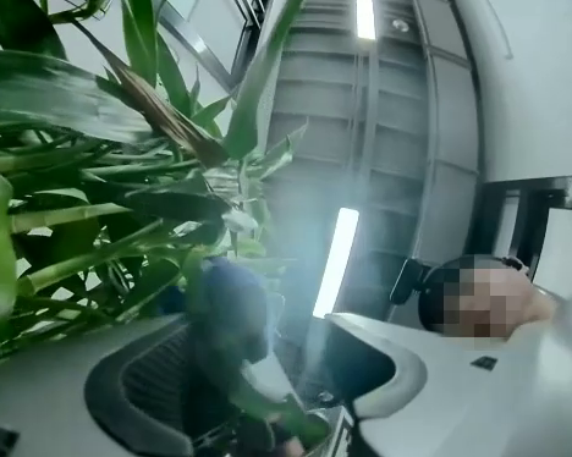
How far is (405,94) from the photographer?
1799 millimetres

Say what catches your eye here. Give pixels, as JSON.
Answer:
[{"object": "narrow leaf", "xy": [139, 12]}]

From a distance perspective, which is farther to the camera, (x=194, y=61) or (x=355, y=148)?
(x=355, y=148)

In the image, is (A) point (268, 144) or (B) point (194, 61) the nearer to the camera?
(B) point (194, 61)

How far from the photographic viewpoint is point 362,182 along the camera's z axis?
6.535 feet

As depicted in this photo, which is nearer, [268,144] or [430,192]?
[430,192]

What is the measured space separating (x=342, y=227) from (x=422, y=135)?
60.24 inches

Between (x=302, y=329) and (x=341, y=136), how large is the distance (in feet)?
8.28

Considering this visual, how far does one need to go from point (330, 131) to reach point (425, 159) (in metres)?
1.19

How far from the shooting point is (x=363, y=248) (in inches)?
84.07

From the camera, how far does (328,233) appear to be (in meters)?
2.18

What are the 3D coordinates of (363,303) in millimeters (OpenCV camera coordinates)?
(1003, 956, 2219)

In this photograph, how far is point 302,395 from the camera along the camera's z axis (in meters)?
2.54

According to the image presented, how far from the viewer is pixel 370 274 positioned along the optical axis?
2.16 metres

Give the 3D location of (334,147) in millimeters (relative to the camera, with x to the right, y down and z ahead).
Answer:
(574, -942, 2037)

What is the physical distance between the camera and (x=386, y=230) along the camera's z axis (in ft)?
6.76

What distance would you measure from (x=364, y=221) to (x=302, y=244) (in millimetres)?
783

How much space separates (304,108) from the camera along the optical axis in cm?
202.4
